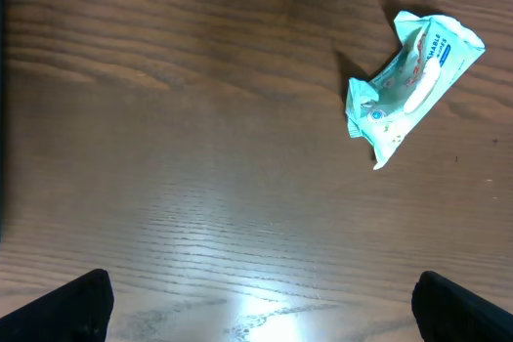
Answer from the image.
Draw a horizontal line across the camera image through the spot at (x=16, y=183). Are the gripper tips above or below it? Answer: The gripper tips appear below the spot at (x=16, y=183) in the camera image.
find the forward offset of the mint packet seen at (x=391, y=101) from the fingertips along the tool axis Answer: Close to 16.8 centimetres.
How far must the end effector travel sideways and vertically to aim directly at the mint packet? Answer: Needs 9.8 centimetres right and 1.9 centimetres up to point at the mint packet.
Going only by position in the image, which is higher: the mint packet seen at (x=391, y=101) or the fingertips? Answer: The mint packet seen at (x=391, y=101) is higher in the image.
